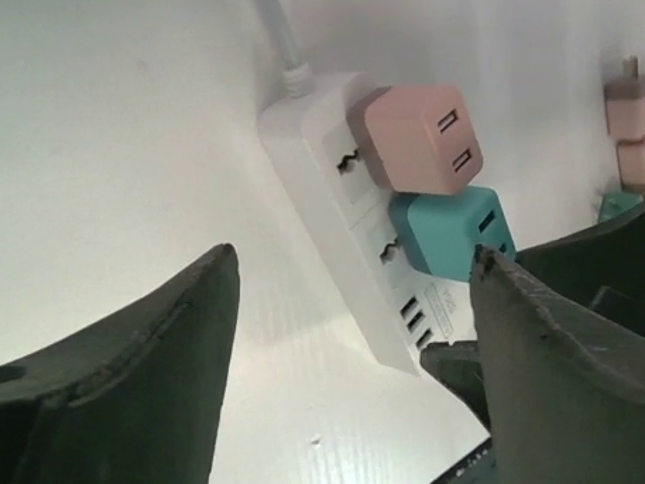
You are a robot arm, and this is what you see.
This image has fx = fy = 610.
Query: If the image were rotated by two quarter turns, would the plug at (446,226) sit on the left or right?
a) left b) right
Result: a
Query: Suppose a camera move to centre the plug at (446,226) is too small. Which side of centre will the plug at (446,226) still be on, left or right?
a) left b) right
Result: b
